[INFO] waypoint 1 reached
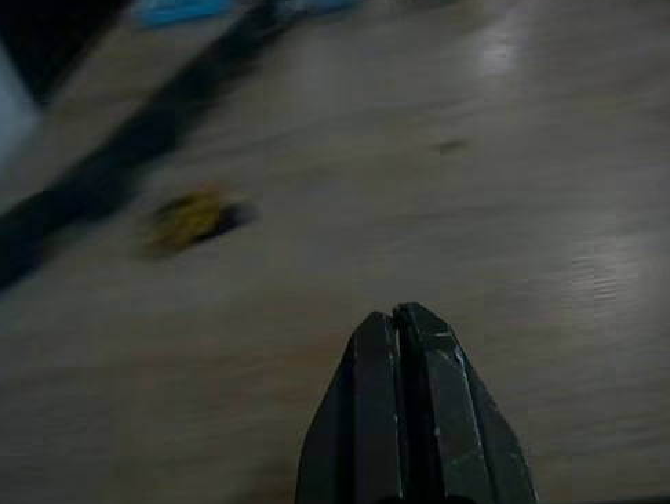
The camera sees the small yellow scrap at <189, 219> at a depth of 261 mm.
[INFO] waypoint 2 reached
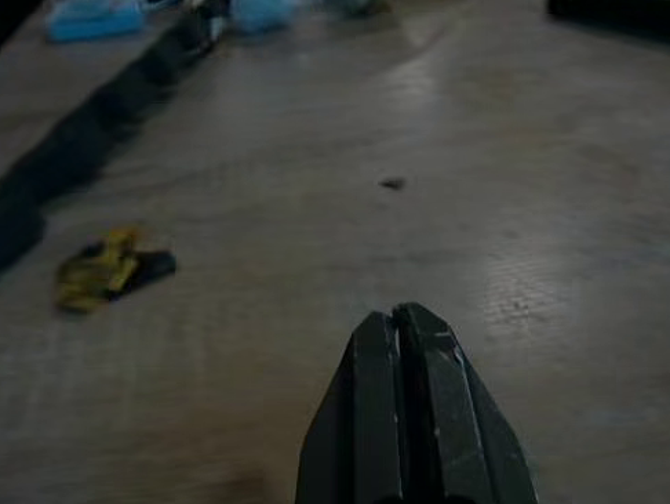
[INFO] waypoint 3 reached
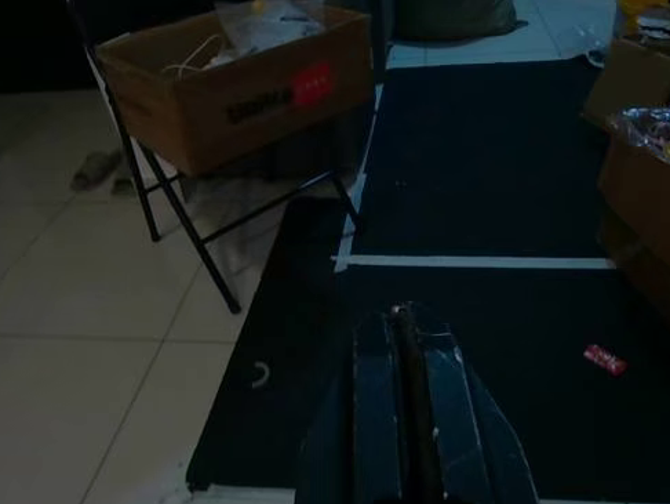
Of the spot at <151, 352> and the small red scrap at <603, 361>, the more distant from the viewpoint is the spot at <151, 352>.
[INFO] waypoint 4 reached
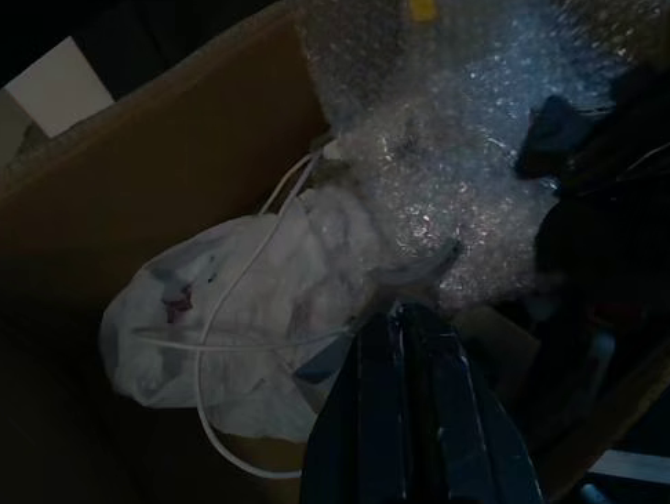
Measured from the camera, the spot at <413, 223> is 319 mm away.
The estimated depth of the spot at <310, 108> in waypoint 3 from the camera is 1116 mm.
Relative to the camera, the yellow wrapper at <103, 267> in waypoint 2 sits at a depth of 232 mm.
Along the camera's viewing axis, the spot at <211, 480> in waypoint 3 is 972 mm out.
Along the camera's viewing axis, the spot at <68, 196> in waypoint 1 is 279 mm out.
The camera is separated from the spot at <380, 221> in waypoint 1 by 242 mm.
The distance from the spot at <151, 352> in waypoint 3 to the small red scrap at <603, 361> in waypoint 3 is 924 mm.
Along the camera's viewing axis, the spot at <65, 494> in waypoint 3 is 1000 mm out.
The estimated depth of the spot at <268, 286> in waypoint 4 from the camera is 362 mm.
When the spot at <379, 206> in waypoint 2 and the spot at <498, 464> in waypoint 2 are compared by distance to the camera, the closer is the spot at <498, 464> in waypoint 2.
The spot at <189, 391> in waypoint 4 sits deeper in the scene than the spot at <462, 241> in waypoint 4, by 64 mm.
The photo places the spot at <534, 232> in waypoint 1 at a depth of 218 mm.
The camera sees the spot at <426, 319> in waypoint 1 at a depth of 91 mm.
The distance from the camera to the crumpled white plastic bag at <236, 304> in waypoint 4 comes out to 370 mm.
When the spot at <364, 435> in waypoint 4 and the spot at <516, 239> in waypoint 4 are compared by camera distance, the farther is the spot at <516, 239> in waypoint 4.
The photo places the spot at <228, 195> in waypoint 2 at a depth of 274 mm.
